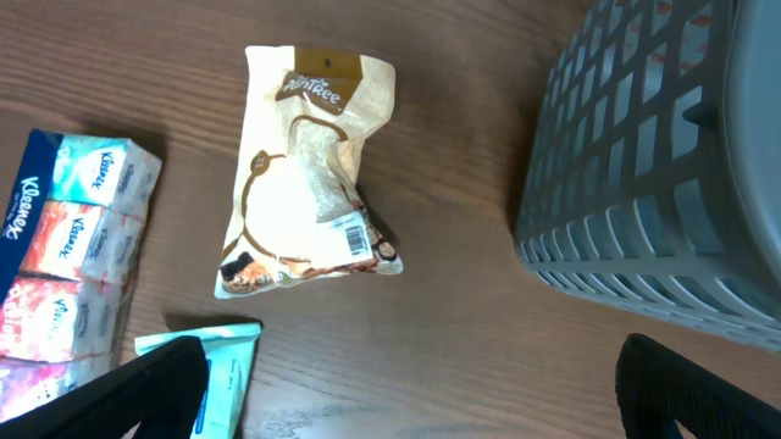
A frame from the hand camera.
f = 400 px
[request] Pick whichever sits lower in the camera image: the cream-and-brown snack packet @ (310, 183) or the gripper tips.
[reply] The gripper tips
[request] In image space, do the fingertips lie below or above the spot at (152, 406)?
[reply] Above
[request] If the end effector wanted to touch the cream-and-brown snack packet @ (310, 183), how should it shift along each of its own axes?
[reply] Left: 0.069 m / down: 0.048 m / forward: 0.243 m
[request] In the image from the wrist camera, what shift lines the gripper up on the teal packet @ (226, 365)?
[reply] Left: 0.126 m / down: 0.159 m
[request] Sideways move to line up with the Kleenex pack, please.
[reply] Left: 0.226 m
